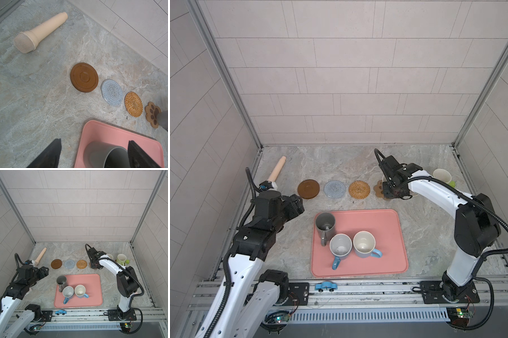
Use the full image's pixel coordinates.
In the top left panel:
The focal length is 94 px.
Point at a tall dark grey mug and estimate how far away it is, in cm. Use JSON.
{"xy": [104, 154], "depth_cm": 19.8}
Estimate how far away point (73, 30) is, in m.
0.402
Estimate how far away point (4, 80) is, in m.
0.245
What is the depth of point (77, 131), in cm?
28.5
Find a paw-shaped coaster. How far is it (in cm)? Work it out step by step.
Position in the image: (152, 112)
Edge pixels: (150, 124), (154, 103)
Apparent size = √((154 - 150)² + (124 - 103)²) = 21 px
Physical size ≈ 10.3 cm
Depth = focal length · physical size / apparent size = 94 · 10.3 / 21 = 46.1 cm
